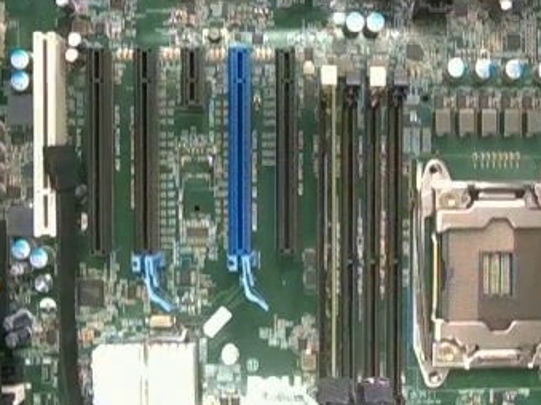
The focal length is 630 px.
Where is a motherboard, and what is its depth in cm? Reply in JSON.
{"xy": [339, 145], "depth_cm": 28.1}
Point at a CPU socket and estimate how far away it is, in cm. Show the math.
Pixel: (495, 244)
Endpoints: (494, 182), (494, 367)
Size in pixels = 367 - 182 = 185 px
True size ≈ 8.4 cm
Distance from the camera = focal length · true size / size in pixels = 630 · 8.4 / 185 = 28.6 cm
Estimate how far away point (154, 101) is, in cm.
27.8
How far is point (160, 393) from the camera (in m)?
0.273
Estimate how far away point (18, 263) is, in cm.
26.9
